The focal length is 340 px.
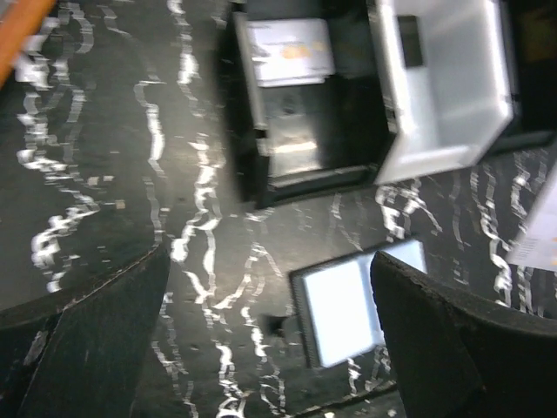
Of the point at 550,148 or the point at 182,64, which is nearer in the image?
the point at 182,64

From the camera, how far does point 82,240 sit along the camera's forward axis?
0.929 feet

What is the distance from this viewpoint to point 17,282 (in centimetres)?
27.1

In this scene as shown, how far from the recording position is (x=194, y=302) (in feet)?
1.018

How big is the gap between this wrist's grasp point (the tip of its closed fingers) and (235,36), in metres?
0.174

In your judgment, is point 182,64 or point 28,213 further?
point 182,64

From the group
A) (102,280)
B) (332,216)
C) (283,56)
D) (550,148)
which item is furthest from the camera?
(550,148)

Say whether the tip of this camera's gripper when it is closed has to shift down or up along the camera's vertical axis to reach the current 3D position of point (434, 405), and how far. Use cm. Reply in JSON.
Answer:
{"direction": "down", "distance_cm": 3.2}

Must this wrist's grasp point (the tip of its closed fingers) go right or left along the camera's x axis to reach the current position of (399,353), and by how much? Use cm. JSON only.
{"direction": "right", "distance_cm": 4.4}

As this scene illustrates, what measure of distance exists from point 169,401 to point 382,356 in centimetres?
22.2

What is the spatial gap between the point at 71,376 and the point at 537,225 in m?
0.517

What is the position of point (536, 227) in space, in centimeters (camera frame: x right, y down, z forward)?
(33.4, 2.1, 42.6)

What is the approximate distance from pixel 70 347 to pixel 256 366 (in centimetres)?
27.9

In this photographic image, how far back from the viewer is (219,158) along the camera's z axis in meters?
0.314

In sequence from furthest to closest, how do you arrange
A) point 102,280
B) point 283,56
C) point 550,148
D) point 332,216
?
1. point 550,148
2. point 332,216
3. point 283,56
4. point 102,280

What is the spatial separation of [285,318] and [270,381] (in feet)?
0.210

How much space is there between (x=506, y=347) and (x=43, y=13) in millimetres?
339

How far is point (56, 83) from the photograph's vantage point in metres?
0.275

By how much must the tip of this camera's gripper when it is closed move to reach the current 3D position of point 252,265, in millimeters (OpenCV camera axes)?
(-17, 32, 176)

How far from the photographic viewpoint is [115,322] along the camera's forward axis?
0.099m

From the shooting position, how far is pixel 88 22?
28.0cm

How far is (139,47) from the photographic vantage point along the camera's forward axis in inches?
11.50

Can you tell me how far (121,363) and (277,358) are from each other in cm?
25.5

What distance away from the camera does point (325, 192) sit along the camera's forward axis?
1.128 feet

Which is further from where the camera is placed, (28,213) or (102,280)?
(28,213)

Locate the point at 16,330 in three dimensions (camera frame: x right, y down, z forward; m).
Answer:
(-0.046, 0.022, 0.061)

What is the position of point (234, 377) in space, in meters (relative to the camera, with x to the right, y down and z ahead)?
(-0.036, 0.158, 0.323)
